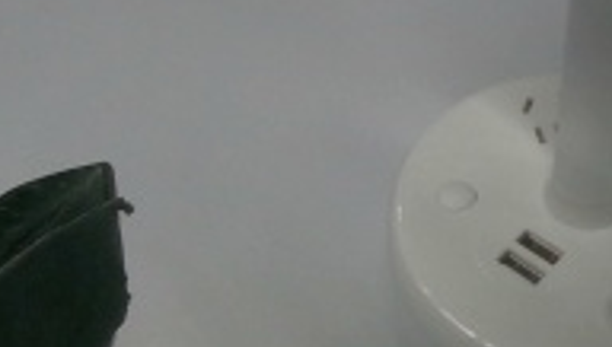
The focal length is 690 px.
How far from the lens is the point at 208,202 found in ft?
0.864

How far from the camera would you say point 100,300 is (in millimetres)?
84

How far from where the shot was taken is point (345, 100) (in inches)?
11.29

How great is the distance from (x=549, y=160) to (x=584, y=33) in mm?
68

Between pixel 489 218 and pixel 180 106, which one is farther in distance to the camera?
pixel 180 106

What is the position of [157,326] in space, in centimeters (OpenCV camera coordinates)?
(-4.7, 4.9, 23.2)

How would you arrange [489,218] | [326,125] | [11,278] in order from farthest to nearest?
1. [326,125]
2. [489,218]
3. [11,278]

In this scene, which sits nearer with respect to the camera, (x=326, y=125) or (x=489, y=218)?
(x=489, y=218)

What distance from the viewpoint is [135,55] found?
331mm

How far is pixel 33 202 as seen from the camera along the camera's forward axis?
0.265ft

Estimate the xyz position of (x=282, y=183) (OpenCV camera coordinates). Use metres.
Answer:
(-0.008, 0.003, 0.263)

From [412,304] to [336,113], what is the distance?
0.108 meters

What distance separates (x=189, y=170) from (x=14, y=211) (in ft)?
0.649

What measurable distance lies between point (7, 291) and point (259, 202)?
191 mm

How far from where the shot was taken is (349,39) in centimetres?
31.3

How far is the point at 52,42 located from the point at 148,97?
7.4 cm

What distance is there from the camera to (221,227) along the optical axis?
0.255m

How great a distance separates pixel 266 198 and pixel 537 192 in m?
0.101

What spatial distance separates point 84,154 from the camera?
293mm

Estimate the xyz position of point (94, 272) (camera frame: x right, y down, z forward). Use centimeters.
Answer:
(-2.4, 1.1, 8.2)

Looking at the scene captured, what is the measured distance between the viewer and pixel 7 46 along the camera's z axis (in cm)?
35.3

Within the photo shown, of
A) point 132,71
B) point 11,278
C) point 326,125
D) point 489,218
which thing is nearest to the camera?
point 11,278

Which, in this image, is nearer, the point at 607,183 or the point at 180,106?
the point at 607,183
